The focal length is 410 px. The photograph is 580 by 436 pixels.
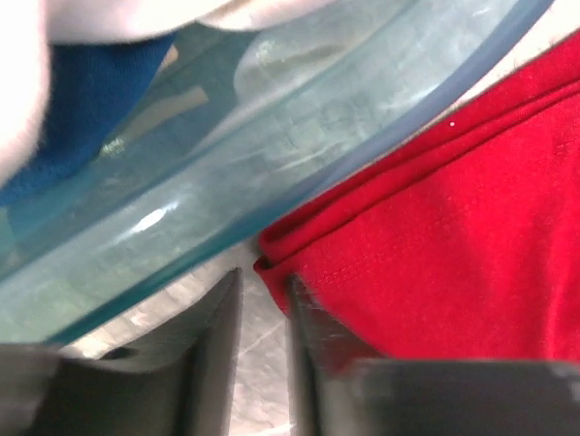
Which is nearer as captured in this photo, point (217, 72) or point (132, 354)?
point (132, 354)

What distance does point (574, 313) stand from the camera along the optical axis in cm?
19.2

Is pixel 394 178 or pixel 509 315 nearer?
pixel 394 178

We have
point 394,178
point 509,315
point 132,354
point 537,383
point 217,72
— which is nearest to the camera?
point 537,383

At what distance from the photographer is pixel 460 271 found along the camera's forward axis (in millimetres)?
172

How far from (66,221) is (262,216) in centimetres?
6.8

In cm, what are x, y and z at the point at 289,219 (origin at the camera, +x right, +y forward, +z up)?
(0.0, 15.0, -0.1)

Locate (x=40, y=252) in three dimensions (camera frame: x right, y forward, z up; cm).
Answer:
(-8.7, 13.8, -1.2)

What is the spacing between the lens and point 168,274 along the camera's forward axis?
149 mm

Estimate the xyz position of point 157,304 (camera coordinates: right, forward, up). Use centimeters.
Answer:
(-5.1, 15.3, -3.3)

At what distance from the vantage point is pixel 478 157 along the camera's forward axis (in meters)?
0.154

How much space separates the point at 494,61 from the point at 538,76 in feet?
0.060

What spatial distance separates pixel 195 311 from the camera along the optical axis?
3.98 inches

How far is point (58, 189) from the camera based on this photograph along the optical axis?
0.132 m

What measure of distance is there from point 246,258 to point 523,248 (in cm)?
11.8

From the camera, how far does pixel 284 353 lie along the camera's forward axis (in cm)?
17.2

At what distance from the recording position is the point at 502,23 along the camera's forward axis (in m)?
0.139

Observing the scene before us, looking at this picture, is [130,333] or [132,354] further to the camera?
[130,333]

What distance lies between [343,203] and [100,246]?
0.089m

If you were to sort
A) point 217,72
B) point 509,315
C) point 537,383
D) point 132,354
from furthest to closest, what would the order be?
point 509,315, point 217,72, point 132,354, point 537,383

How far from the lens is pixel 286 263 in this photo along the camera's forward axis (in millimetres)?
156

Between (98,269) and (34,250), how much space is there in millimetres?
22
